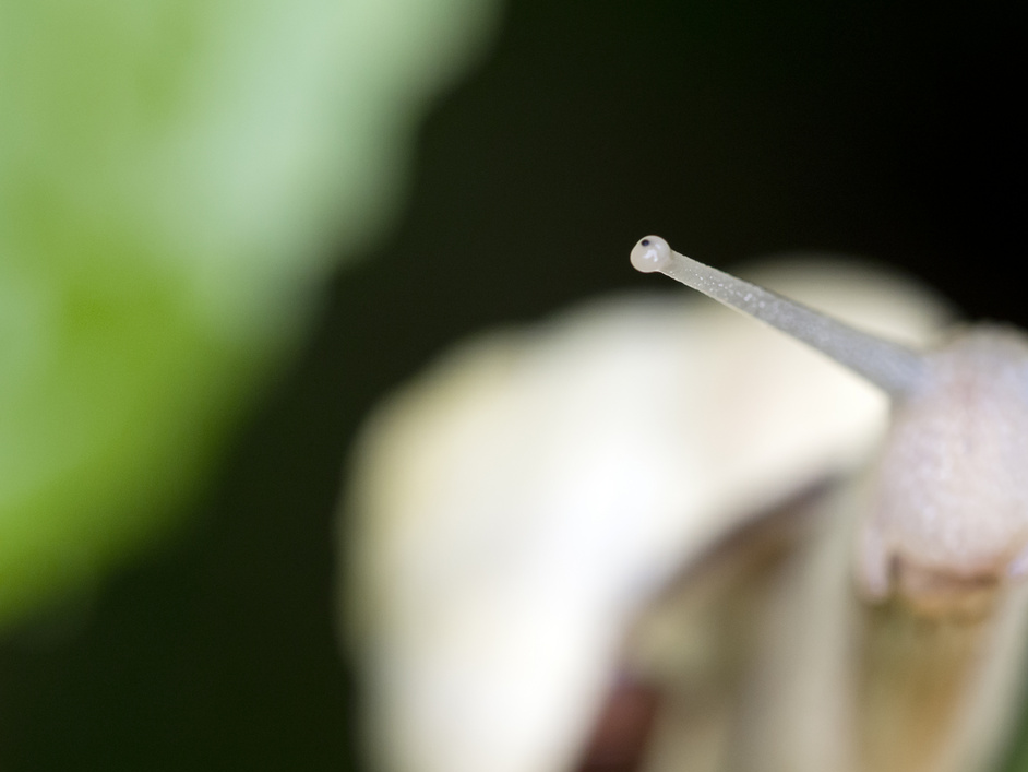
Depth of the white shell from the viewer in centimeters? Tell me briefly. Along the camera's viewing axis, the white shell is 6.7 cm out.
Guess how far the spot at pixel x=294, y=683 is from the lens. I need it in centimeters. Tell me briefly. Relative to the camera, the spot at pixel x=294, y=683 sits at a depth of 7.8 cm.
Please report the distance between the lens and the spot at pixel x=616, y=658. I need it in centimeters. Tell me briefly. In this image, the depth of the spot at pixel x=616, y=658 is roughly 6.7 cm.
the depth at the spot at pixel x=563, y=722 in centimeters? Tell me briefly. The z-distance from the camera to the spot at pixel x=563, y=722 is 6.7 cm.
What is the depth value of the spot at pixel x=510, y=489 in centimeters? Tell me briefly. The camera sees the spot at pixel x=510, y=489 at a depth of 6.8 cm.
